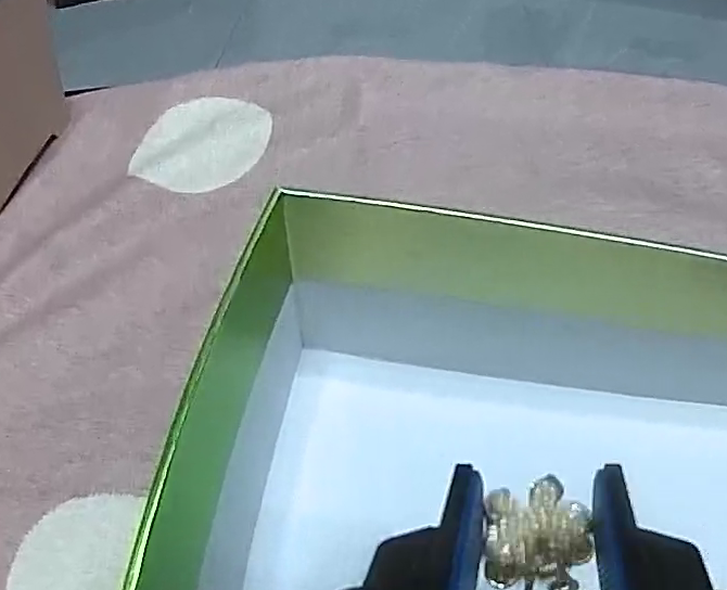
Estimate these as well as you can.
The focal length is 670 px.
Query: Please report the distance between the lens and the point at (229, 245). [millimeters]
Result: The z-distance from the camera to the point at (229, 245) is 267 mm.
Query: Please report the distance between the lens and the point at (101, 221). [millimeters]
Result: The z-distance from the camera to the point at (101, 221) is 279 mm.
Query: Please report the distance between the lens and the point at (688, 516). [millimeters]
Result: The z-distance from the camera to the point at (688, 516) is 186 mm.
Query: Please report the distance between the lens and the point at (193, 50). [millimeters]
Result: The z-distance from the camera to the point at (193, 50) is 1229 mm.
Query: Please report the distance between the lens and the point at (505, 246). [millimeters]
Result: The z-distance from the camera to the point at (505, 246) is 175 mm.
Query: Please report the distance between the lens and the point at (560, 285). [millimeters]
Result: The z-distance from the camera to the point at (560, 285) is 182 mm.
